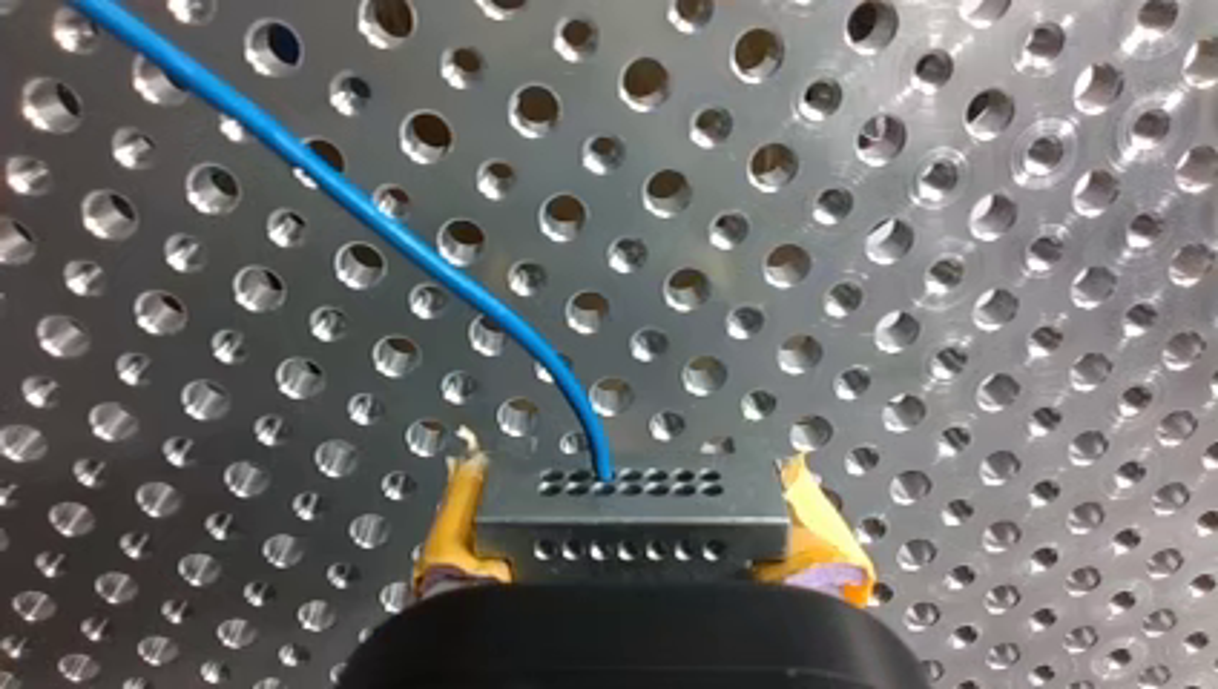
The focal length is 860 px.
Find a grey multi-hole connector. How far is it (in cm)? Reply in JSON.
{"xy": [662, 523], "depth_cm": 11.1}
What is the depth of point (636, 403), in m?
0.18
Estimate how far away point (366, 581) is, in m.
0.20
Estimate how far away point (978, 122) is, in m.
0.16
